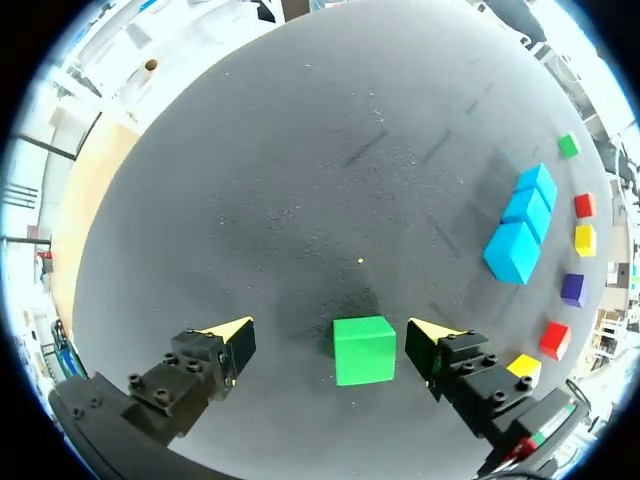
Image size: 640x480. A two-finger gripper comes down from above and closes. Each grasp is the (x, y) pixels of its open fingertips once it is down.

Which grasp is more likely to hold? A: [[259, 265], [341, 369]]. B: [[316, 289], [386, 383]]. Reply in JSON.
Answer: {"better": "B", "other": "finger_hits_object"}

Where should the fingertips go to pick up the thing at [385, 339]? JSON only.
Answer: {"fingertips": [[314, 344], [401, 337]]}

